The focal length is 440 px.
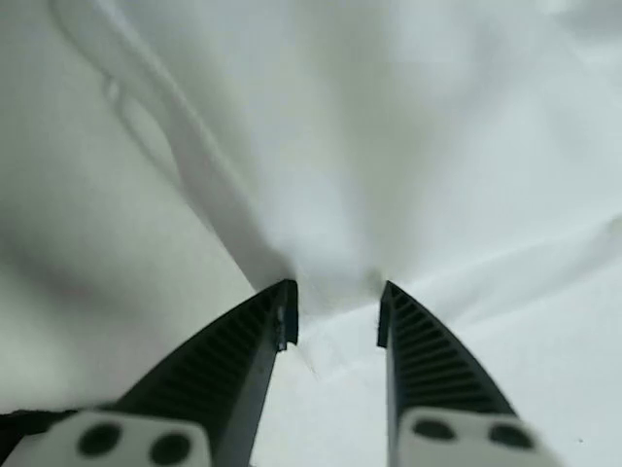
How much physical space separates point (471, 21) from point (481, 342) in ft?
0.33

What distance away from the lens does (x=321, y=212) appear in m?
0.13

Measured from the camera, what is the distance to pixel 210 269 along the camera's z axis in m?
0.14

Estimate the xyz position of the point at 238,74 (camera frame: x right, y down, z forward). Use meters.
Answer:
(-0.018, -0.040, 0.116)

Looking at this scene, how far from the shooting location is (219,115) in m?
0.12

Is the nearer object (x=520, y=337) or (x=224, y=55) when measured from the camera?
(x=224, y=55)

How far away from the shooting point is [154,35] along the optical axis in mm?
113

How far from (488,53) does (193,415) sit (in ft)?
0.34

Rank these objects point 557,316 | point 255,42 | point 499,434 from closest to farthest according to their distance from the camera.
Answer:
point 499,434 < point 255,42 < point 557,316

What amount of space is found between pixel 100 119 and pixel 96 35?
0.02 meters

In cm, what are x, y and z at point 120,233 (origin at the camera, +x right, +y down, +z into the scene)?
(-5.9, 0.2, 14.0)

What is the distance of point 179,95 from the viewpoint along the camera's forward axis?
11.9 centimetres

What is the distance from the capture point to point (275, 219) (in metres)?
0.14

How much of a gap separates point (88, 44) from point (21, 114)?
1.17 inches

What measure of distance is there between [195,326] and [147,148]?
2.57 inches

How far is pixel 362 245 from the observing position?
0.14 metres

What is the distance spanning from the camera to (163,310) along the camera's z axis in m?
0.15

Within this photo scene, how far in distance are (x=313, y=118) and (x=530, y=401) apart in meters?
0.13

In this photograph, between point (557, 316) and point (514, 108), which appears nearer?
point (514, 108)

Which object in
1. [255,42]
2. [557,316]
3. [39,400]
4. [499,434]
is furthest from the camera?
[39,400]

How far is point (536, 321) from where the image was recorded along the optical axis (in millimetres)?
144

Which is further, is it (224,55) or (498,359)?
(498,359)

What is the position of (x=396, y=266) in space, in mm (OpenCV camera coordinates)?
(29, 12, 139)
